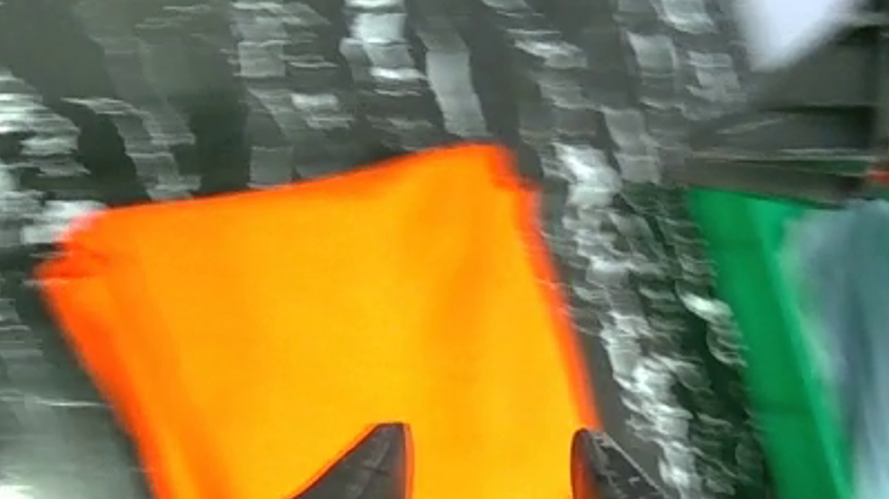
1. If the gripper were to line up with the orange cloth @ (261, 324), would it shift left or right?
left
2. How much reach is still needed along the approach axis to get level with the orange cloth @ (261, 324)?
6.6 in
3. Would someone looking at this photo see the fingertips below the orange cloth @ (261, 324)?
yes
